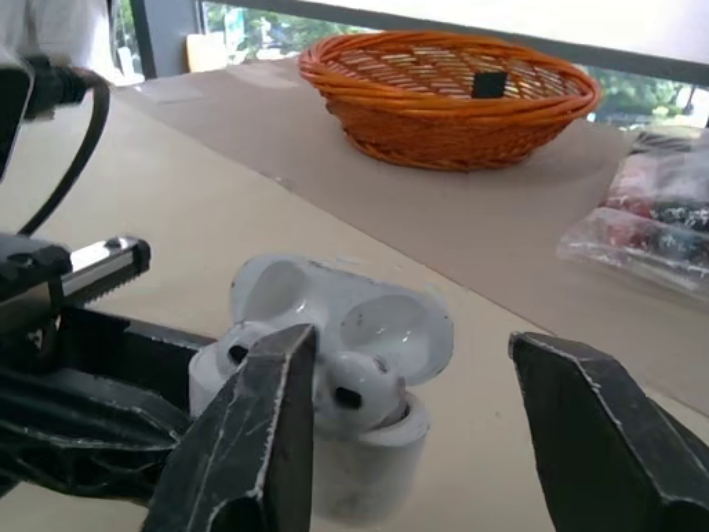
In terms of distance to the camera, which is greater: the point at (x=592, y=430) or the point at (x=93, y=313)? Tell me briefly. The point at (x=93, y=313) is further away.
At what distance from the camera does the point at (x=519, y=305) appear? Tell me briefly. It's about 31.4 centimeters away.
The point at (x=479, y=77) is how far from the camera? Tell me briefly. Approximately 58.6 centimeters.
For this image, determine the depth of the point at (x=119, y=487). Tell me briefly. Estimated at 11.5 centimeters.
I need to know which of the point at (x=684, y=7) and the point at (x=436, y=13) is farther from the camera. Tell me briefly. I think the point at (x=436, y=13).
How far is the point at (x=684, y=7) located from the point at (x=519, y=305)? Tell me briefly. Approximately 59.7 centimeters.
